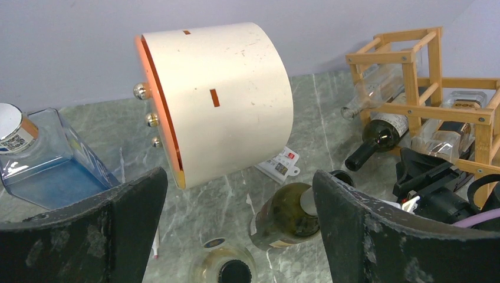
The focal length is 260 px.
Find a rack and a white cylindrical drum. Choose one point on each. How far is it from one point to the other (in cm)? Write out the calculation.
Rack: pixel (484, 117), depth ≈ 39.2 cm
White cylindrical drum: pixel (219, 84), depth ≈ 31.2 cm
Gap in the image plane ≈ 40.5 cm
Depth gap = 39.2 − 31.2 = 8.0 cm
Distance = √(gap in the image plane² + depth gap²) = √(40.5² + 8.0²) = 41.3 cm
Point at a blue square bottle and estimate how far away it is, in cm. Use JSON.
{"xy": [54, 173], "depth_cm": 21.9}
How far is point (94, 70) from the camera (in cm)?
47.9
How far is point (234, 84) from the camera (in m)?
0.318
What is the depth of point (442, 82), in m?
0.519
